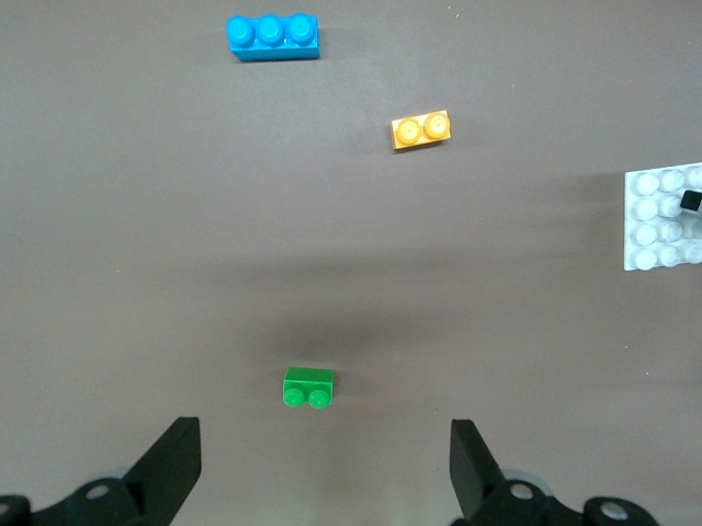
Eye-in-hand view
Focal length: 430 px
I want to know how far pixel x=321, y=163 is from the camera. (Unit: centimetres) ~51.1 centimetres
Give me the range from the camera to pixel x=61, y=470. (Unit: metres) ~0.605 metres
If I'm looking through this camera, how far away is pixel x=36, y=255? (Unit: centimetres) ~52.9 centimetres
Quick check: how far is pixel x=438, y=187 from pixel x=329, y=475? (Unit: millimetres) ~433 millimetres
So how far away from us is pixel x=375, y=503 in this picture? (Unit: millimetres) ~629 millimetres
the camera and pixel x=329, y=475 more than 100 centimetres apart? no
